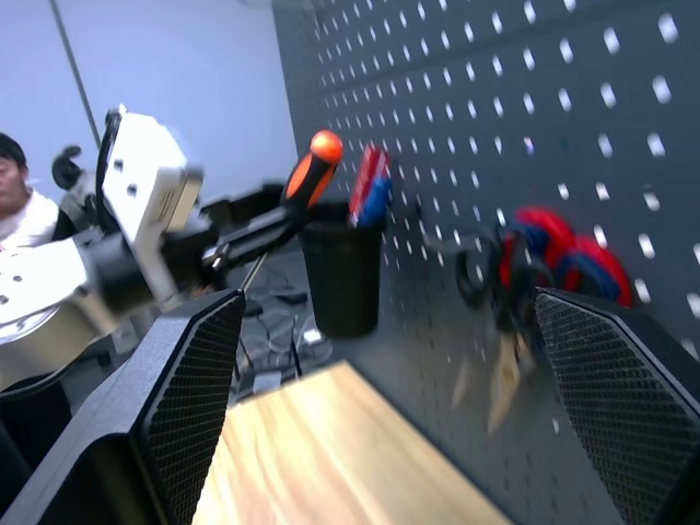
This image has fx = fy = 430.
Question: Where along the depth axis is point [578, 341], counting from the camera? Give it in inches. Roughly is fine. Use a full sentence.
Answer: The distance between the lens and point [578, 341] is 3 in.

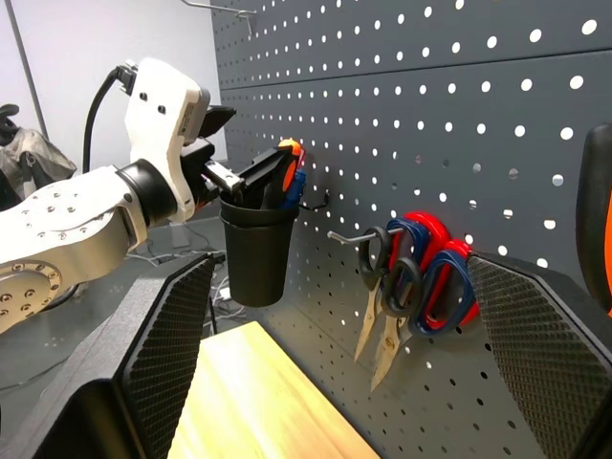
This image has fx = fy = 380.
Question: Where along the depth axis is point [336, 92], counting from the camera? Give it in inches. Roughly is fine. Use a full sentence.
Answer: The distance between the lens and point [336, 92] is 13 in.

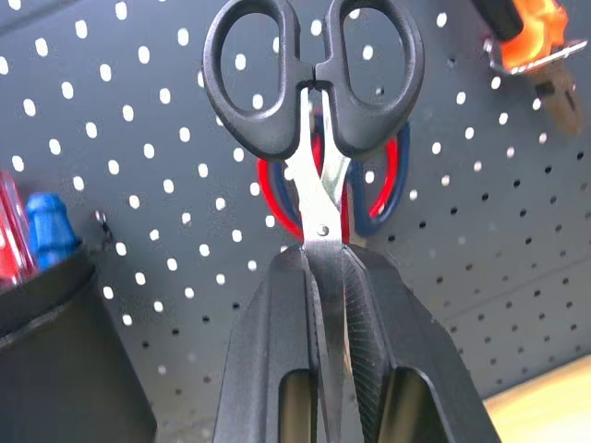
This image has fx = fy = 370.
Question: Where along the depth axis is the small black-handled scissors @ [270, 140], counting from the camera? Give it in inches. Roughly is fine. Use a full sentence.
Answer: The distance between the lens and the small black-handled scissors @ [270, 140] is 4 in.

